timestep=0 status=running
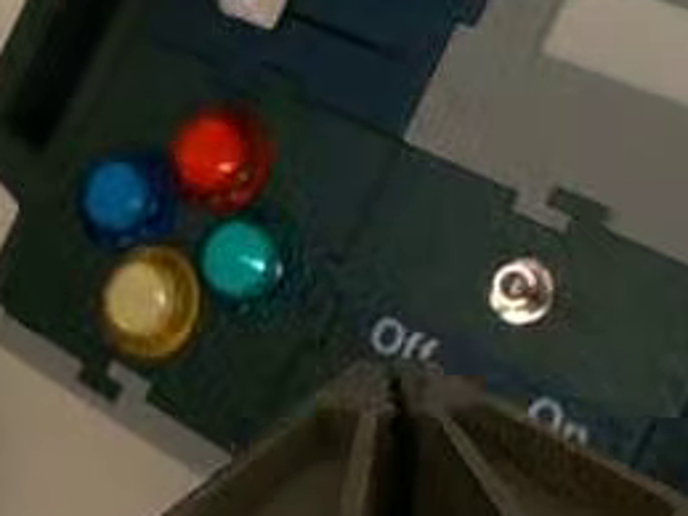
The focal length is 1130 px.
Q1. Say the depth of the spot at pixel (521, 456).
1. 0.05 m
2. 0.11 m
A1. 2

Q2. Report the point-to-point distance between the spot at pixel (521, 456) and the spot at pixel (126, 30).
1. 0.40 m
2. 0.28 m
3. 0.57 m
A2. 2

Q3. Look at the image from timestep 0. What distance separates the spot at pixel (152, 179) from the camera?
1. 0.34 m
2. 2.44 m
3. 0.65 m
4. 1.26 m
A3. 1

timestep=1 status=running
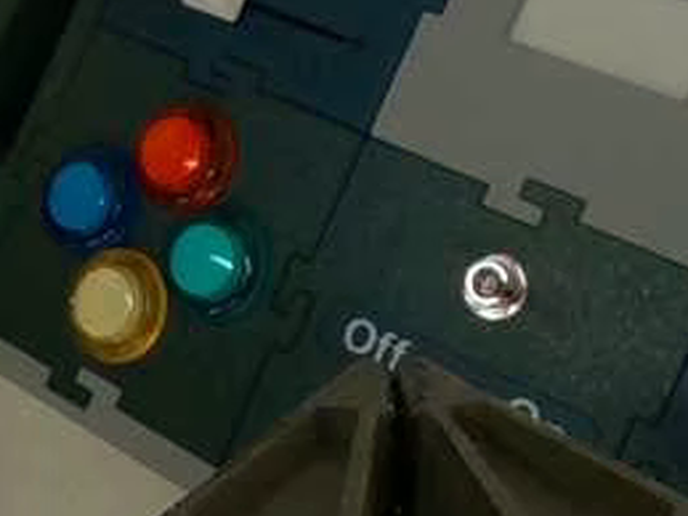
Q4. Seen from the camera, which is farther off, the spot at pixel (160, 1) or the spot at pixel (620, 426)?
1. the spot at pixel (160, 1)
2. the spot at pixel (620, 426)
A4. 1

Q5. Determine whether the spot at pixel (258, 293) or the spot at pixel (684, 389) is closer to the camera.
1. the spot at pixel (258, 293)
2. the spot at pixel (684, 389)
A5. 2

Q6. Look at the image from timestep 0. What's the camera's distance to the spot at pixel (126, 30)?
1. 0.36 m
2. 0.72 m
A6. 1

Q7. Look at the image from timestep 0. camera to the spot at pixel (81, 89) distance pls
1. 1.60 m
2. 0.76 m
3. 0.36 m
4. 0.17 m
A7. 3

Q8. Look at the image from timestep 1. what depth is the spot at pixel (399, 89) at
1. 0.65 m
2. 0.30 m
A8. 2

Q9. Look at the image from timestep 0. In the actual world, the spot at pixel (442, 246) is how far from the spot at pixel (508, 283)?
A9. 0.02 m.

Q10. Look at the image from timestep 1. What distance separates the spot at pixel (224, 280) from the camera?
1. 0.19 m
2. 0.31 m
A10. 2

